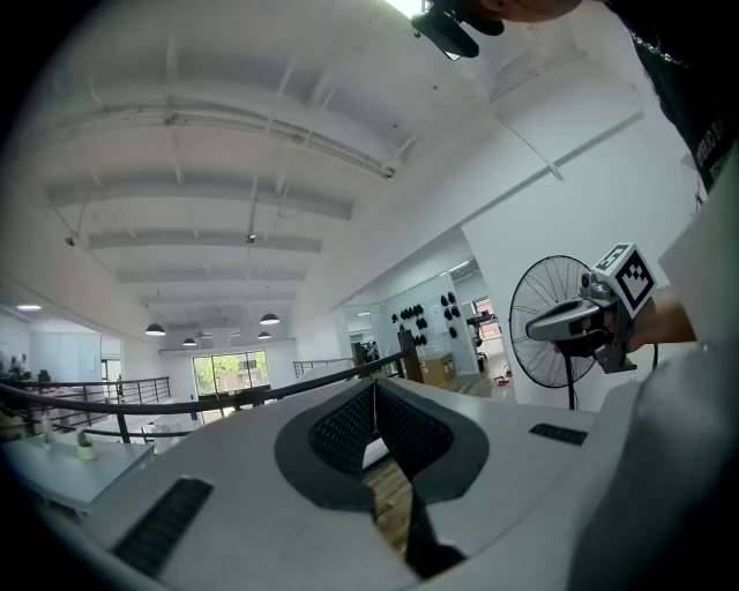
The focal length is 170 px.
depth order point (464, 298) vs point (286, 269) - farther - point (464, 298)
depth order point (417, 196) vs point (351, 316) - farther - point (351, 316)
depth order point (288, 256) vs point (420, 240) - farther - point (288, 256)
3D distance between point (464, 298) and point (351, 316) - 4.89 metres
